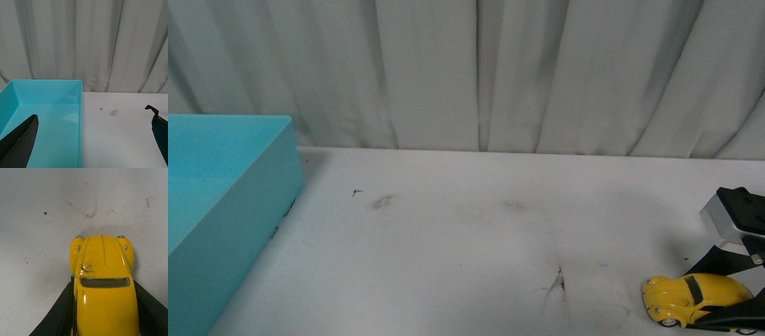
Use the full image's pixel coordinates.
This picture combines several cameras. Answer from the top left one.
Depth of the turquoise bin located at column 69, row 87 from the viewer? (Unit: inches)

Roughly 19.0 in from the viewpoint.

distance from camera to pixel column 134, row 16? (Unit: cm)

It's roughly 41.3 cm from the lens.

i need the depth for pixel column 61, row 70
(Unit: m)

Depth: 0.534 m.

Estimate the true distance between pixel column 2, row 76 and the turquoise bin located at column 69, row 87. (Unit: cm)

Around 29.6 cm, point to point.

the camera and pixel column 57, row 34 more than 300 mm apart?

Yep

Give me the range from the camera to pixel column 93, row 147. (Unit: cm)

Roughly 37.4 cm.

